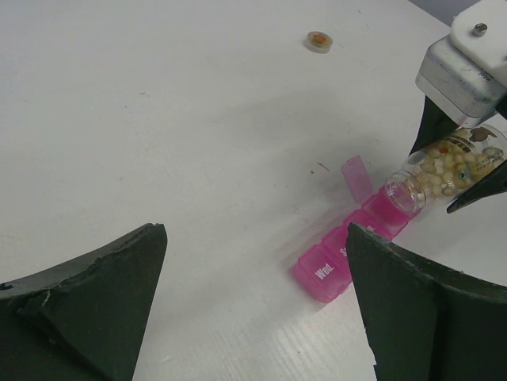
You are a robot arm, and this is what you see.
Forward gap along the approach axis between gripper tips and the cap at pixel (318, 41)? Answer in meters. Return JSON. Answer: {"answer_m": 0.385}
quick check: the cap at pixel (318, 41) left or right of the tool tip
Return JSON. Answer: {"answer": "right"}
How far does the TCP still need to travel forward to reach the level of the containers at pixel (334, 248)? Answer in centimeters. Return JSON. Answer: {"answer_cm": 4.4}
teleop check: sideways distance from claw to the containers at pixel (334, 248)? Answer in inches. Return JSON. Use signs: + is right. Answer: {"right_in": 2.5}
